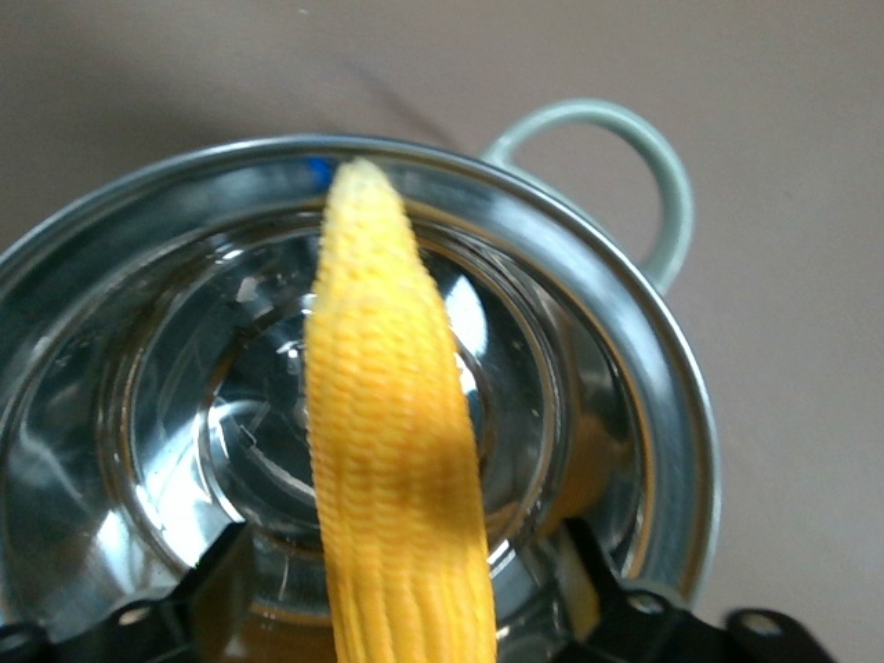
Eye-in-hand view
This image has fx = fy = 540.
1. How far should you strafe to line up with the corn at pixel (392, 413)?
Left: 4 millimetres.
